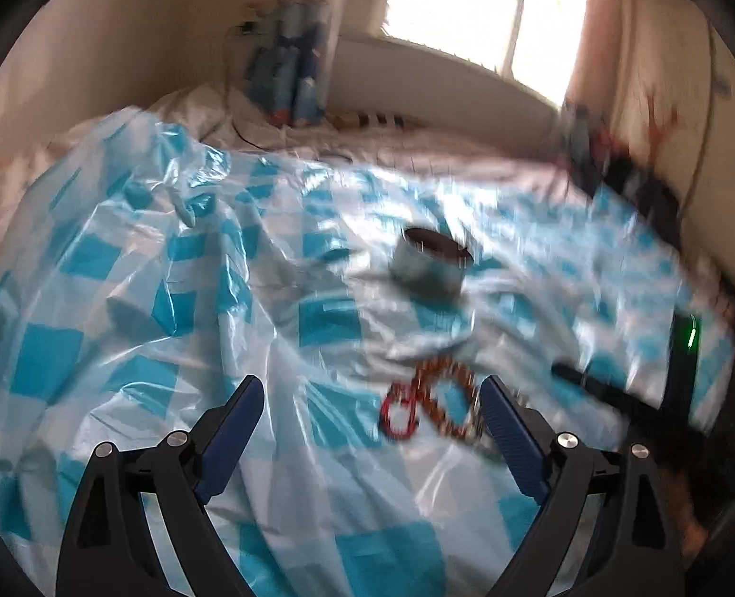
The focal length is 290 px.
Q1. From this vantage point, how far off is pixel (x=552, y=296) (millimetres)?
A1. 361 millimetres.

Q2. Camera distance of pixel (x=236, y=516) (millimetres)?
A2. 118 millimetres.

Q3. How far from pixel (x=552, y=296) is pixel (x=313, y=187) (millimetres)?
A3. 456 millimetres.

